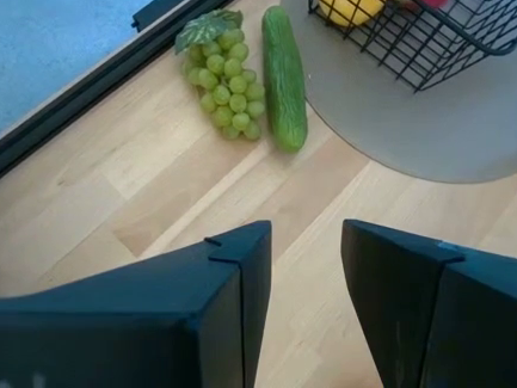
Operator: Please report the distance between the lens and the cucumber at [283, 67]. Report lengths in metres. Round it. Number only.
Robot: 0.40
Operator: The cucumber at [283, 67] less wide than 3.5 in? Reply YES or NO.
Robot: YES
